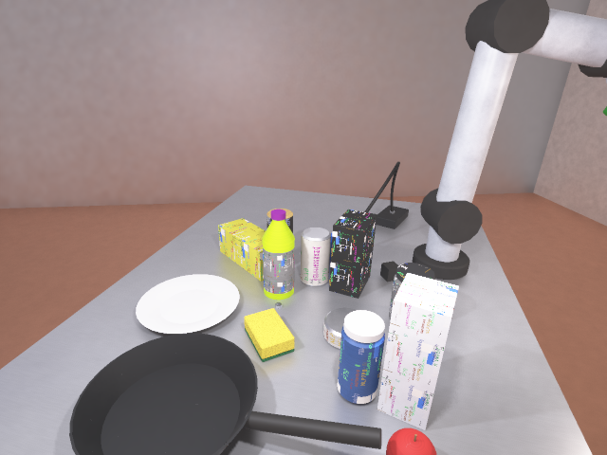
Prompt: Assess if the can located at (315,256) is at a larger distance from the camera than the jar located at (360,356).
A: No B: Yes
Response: B: Yes

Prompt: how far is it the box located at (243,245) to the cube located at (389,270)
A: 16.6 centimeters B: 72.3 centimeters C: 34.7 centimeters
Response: C: 34.7 centimeters

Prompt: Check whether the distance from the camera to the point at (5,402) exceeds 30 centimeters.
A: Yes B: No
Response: A: Yes

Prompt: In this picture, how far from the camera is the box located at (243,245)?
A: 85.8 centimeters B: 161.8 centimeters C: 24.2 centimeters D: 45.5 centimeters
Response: A: 85.8 centimeters

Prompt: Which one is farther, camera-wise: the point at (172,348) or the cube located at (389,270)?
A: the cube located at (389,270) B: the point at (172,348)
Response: A: the cube located at (389,270)

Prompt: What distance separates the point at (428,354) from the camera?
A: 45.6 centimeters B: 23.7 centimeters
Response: A: 45.6 centimeters

